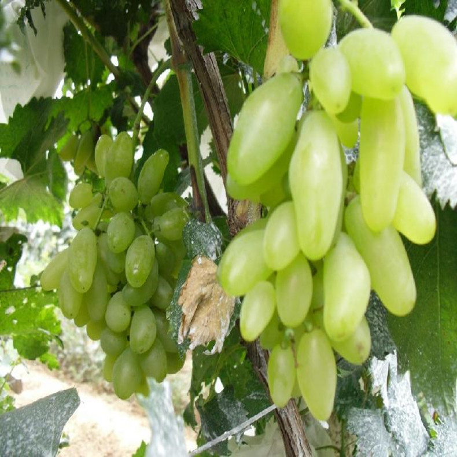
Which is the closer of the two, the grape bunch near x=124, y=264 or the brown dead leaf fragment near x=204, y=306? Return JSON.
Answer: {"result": "brown dead leaf fragment"}
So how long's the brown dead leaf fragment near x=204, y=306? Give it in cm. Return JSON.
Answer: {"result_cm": 5}
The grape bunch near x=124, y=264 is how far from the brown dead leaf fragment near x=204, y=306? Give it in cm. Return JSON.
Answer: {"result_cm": 10}
